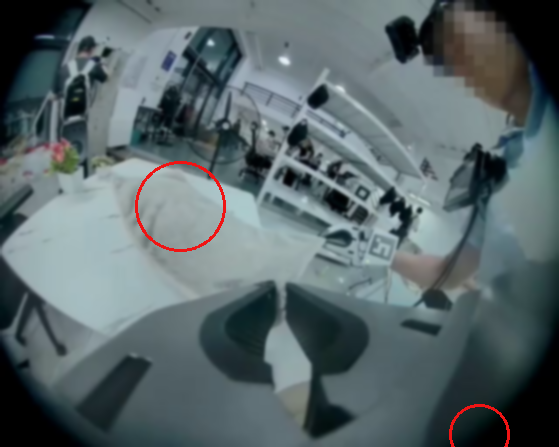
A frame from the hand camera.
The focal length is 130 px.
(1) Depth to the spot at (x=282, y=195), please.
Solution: around 4.6 feet
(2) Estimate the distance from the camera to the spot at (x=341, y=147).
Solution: around 4.5 feet
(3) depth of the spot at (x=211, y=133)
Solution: around 3.5 feet
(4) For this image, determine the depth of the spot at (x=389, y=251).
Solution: around 0.8 feet
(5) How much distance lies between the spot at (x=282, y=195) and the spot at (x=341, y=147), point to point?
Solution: around 3.0 feet
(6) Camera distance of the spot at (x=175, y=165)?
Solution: around 5.5 feet
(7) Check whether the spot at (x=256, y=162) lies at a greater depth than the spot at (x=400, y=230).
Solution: yes
